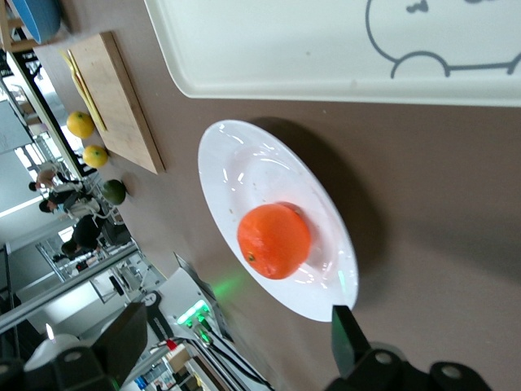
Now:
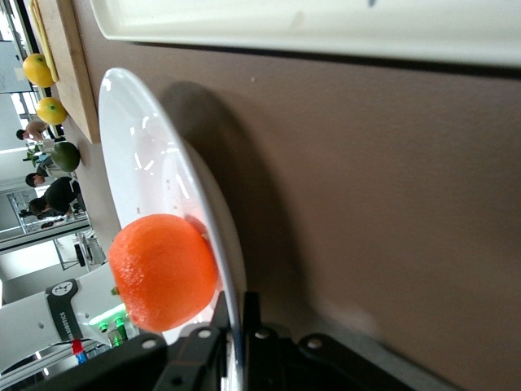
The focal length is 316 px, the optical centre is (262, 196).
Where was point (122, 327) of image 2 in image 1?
[204, 320]
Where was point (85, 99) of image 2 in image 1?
[147, 141]
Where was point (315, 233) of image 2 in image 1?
[378, 185]
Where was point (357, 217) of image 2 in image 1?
[400, 170]
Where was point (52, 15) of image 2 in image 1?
[105, 82]
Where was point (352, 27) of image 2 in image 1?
[383, 90]
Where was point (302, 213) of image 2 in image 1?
[368, 177]
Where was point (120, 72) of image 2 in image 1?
[233, 121]
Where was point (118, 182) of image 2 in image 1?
[214, 194]
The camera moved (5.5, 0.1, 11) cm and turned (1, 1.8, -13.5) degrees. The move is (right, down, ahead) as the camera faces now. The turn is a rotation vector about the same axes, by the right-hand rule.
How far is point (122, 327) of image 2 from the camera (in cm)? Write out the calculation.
In image 1: (204, 320)
Lens distortion: small
With the camera's turn undone = (204, 320) rotated by (-1, -1.8, 13.5) degrees = (165, 309)
Shift in x = 165 - 122 = 43 px
Pixels from centre = 165 - 262 = -97 px
Depth = (focal length * move right - pixels from centre * move ahead) / shift = (316 * 5.5 - (-97) * 11) / 43 = (1738 - (-1067)) / 43 = 2805 / 43 = 65.2 cm
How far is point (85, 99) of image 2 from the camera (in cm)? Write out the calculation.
In image 1: (147, 141)
Lens distortion: small
With the camera's turn undone = (147, 141) rotated by (-1, -1.8, 13.5) degrees = (152, 119)
Shift in x = 152 - 85 = 67 px
Pixels from centre = 152 - 262 = -110 px
Depth = (focal length * move right - pixels from centre * move ahead) / shift = (316 * 5.5 - (-110) * 11) / 67 = (1738 - (-1210)) / 67 = 2948 / 67 = 44.0 cm
